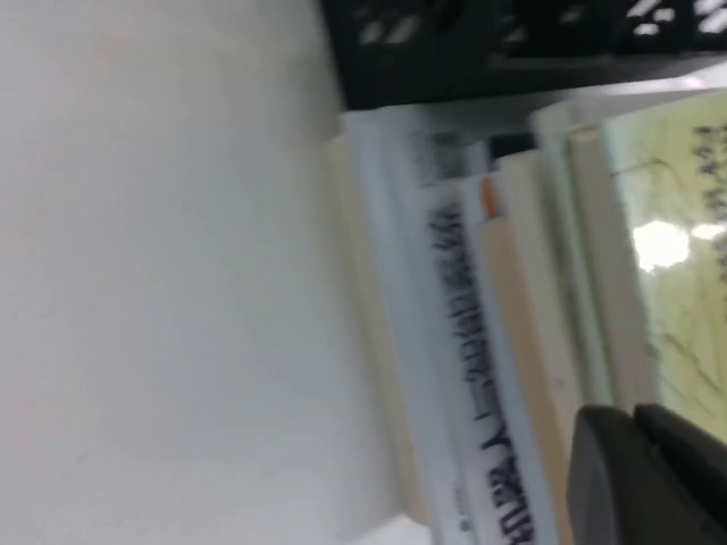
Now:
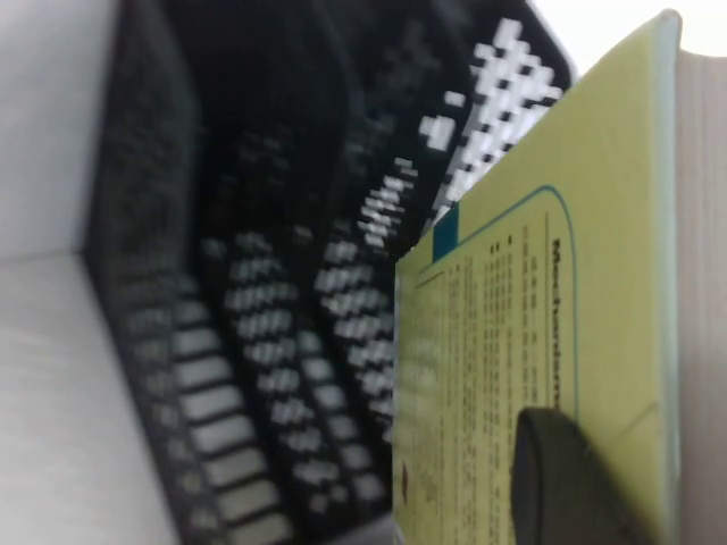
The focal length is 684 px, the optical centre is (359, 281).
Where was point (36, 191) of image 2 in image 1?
out of view
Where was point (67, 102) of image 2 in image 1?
out of view
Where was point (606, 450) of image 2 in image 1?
moved
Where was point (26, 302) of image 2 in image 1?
out of view
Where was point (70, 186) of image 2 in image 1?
out of view
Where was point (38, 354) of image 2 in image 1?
out of view
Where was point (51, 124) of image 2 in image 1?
out of view
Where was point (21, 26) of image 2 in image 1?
out of view
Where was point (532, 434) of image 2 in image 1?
on the gripper
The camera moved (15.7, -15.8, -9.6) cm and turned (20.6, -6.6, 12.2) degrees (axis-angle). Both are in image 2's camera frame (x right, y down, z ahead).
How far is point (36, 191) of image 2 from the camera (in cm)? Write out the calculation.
Match in image 1: out of view, so can't triangulate
Estimated depth ≈ 48.0 cm
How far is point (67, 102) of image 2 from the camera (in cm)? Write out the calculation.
Match in image 1: out of view, so can't triangulate
Estimated depth ≈ 41.7 cm
